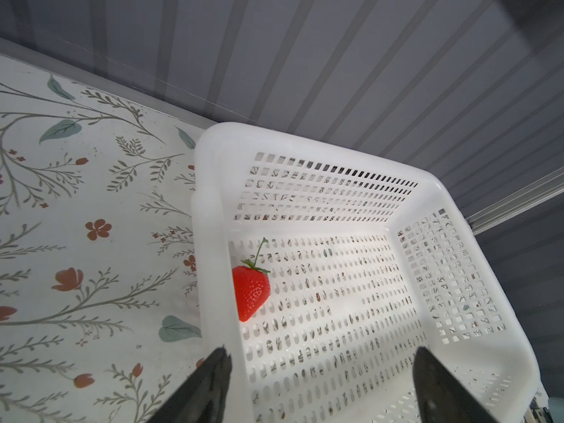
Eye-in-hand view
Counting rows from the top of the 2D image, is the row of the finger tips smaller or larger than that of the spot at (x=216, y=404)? The row number is smaller for the finger tips.
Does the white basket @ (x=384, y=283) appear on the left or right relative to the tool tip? I'm going with right.
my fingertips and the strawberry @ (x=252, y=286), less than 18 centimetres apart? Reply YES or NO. YES
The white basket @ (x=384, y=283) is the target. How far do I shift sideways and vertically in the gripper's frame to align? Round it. Go 9 centimetres right and 14 centimetres down.
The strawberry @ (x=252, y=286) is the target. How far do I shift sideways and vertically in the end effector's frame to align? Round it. Move the gripper 5 centimetres left and 5 centimetres down.
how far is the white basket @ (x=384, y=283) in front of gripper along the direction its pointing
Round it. 21 centimetres more.
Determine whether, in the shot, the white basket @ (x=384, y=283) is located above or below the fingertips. In the shot, the white basket @ (x=384, y=283) is above the fingertips.
